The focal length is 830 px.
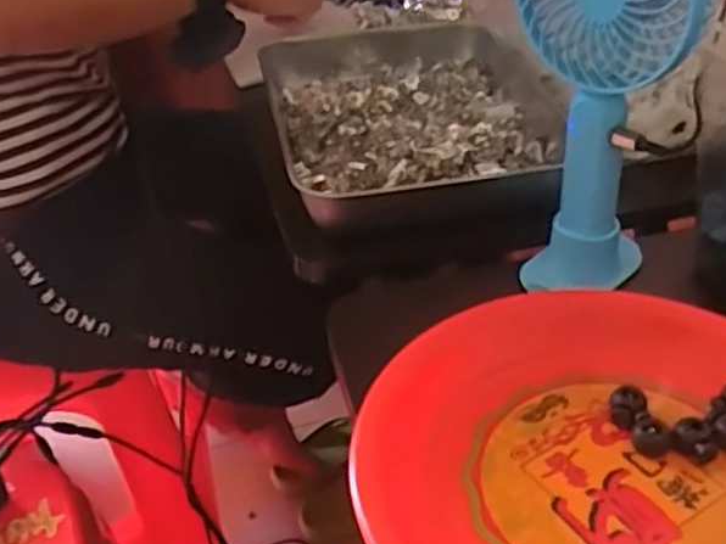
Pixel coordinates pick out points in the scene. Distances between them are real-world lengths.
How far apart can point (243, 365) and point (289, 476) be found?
502 millimetres

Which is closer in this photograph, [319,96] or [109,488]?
[319,96]

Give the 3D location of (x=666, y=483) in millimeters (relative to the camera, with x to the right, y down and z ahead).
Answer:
(135, 94, 365)

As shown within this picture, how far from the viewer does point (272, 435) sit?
1282 mm

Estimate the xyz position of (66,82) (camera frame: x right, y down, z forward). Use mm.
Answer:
(-270, -174, 773)

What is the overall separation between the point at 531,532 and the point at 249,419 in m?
0.96

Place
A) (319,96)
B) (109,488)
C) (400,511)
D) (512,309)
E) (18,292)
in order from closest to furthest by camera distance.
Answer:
(400,511), (512,309), (319,96), (18,292), (109,488)

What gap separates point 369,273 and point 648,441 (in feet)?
0.68

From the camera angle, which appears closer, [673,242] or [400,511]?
[400,511]

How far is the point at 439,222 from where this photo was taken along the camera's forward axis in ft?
1.70

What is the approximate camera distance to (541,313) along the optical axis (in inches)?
17.32

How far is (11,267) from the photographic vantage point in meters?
0.74

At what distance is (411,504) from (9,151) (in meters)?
0.54

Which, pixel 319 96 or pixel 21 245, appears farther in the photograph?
pixel 21 245

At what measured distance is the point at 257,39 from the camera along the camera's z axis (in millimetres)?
739

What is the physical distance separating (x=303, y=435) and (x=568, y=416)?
0.98 meters

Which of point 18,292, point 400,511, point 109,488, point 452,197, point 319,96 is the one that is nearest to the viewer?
point 400,511

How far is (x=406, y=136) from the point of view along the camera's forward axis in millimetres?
624

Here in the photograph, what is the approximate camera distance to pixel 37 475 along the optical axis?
79.2 cm

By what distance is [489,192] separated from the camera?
51.3 centimetres

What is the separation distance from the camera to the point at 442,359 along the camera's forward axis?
0.41 m

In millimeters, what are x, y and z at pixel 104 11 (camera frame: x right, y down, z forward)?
(-172, -174, 562)

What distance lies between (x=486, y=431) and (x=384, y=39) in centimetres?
41.9
